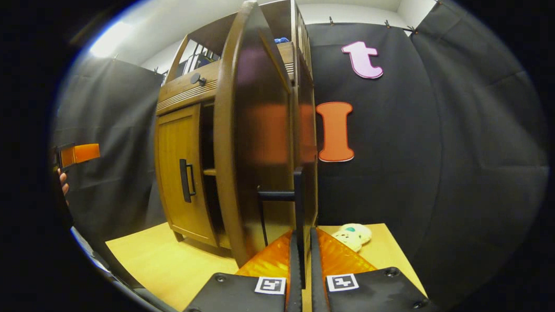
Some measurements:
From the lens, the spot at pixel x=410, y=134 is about 54.6 cm away.
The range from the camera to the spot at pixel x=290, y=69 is 33.9 cm.
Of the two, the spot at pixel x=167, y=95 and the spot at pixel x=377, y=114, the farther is the spot at pixel x=377, y=114.
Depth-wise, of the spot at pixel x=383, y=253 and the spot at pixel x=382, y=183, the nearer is the spot at pixel x=383, y=253.
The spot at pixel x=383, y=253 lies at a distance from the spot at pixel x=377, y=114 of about 63.7 cm.
